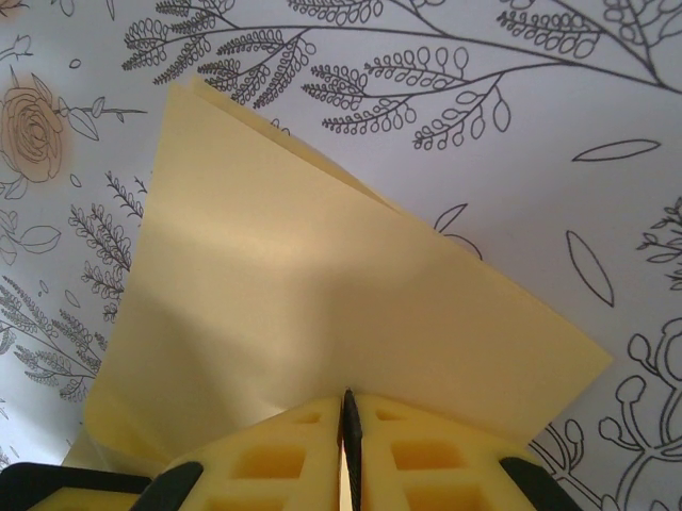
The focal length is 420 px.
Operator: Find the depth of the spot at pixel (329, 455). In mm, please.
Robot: 65
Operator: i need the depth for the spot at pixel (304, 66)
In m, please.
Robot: 0.080
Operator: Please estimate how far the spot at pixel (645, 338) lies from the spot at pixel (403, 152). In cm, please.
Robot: 5.0
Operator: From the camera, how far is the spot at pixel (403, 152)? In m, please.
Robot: 0.076
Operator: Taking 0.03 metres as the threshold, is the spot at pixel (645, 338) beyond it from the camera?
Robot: yes
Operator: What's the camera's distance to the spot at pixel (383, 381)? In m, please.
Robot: 0.086
